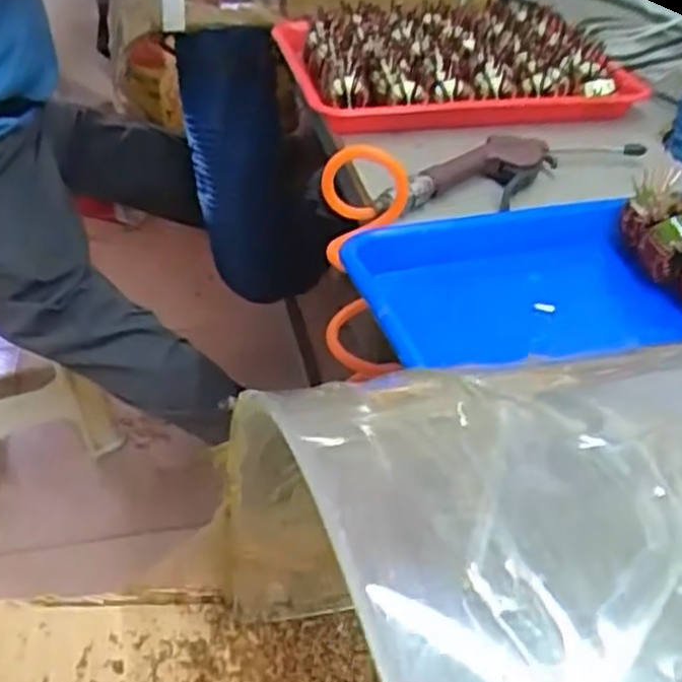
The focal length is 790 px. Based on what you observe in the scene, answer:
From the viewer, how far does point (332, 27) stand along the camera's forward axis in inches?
31.37

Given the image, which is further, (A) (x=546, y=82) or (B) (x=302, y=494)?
(A) (x=546, y=82)

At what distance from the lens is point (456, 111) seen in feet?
2.375

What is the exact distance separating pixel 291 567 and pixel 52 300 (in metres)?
0.741

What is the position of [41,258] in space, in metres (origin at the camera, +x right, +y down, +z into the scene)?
(-0.357, -0.098, 0.937)

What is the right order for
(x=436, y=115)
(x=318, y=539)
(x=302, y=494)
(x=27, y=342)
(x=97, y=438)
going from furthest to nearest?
(x=97, y=438), (x=27, y=342), (x=436, y=115), (x=318, y=539), (x=302, y=494)

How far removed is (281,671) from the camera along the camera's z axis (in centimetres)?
30.0

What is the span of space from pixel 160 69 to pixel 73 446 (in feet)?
3.239

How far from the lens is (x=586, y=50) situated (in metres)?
0.810

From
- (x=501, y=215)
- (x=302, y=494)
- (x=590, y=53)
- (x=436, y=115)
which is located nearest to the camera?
(x=302, y=494)

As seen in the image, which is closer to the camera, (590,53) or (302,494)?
(302,494)

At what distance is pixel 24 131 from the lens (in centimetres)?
99.1

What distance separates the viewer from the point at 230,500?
0.807 ft

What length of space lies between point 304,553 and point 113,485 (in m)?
1.128

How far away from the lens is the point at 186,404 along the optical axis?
3.199ft

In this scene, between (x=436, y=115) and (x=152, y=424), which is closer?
(x=436, y=115)

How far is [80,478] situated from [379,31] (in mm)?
903

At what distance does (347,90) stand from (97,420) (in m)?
0.813

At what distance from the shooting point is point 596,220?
0.583 metres

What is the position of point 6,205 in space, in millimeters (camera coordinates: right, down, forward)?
(-393, -159, 926)

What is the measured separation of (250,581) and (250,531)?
4.2 cm

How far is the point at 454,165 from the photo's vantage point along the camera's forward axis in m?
0.634

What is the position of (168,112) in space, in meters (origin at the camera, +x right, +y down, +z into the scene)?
(-0.407, -0.541, 1.861)
